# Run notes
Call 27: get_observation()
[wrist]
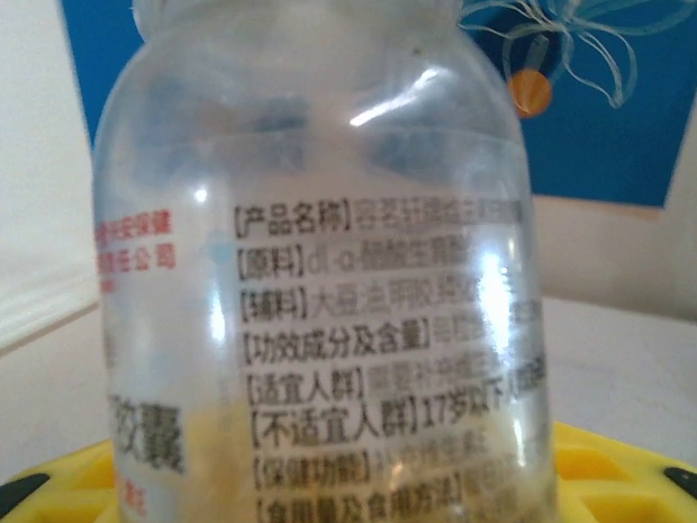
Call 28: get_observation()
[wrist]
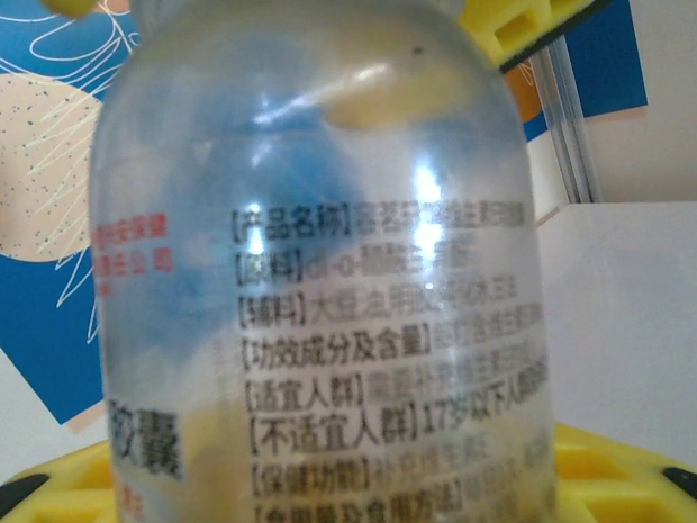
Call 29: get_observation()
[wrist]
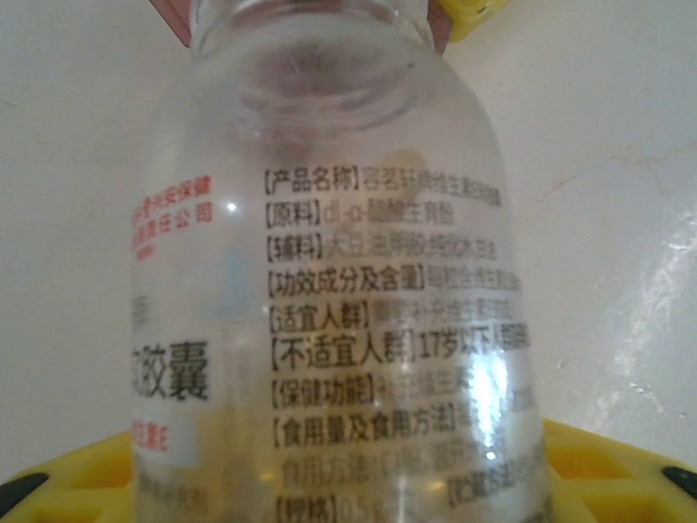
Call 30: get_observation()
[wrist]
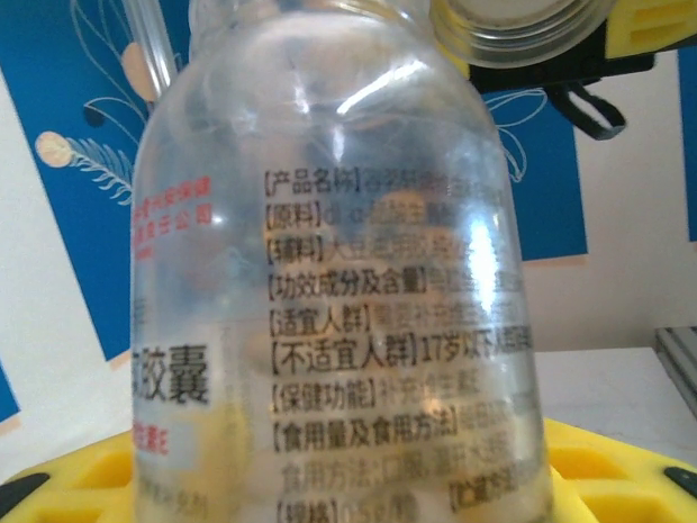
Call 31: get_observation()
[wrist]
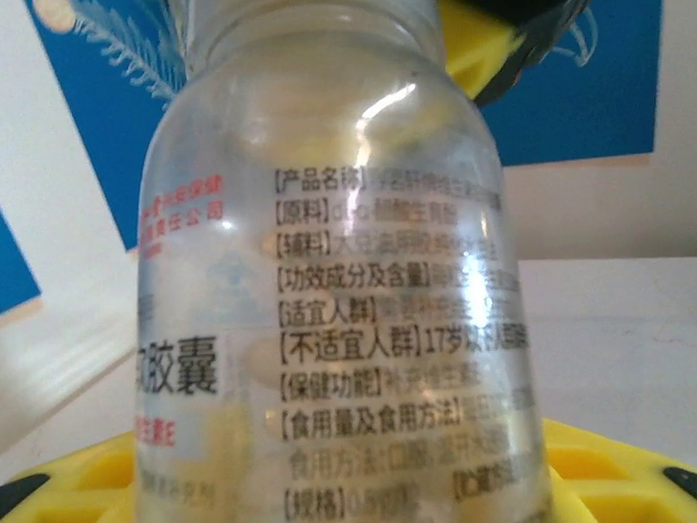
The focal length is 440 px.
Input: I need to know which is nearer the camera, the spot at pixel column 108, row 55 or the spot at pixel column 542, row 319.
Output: The spot at pixel column 542, row 319
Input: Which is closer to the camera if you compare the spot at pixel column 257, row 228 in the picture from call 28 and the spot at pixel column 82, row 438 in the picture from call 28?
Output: The spot at pixel column 257, row 228 in the picture from call 28
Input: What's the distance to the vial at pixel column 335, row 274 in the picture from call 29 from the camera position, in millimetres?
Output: Approx. 48 millimeters
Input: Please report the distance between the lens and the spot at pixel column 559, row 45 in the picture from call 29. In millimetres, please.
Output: Approx. 131 millimeters
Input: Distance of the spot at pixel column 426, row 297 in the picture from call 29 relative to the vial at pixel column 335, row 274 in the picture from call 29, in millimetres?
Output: Approx. 11 millimeters
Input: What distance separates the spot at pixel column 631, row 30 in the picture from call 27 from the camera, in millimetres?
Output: Approx. 512 millimeters
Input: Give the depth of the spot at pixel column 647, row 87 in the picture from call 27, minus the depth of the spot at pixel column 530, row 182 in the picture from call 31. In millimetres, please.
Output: -119 millimeters
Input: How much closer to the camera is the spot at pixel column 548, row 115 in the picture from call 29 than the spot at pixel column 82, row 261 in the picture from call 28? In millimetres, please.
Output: 308 millimeters
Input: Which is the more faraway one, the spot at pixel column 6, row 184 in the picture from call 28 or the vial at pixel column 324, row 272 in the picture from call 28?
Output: The spot at pixel column 6, row 184 in the picture from call 28
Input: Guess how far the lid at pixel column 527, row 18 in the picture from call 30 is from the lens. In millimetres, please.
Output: Approx. 140 millimeters
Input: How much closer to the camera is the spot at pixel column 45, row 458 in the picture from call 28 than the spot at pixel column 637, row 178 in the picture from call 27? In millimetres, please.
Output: 128 millimeters
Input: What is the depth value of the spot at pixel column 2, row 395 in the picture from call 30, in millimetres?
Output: Approx. 516 millimeters
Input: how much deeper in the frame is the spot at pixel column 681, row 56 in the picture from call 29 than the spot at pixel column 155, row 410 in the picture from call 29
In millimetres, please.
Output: Approx. 79 millimeters
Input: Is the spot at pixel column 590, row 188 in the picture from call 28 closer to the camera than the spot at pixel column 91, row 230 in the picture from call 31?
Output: No
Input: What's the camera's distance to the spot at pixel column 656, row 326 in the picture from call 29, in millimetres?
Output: Approx. 127 millimeters
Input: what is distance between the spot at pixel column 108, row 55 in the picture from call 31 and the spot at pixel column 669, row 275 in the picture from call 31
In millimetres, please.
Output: Approx. 780 millimeters
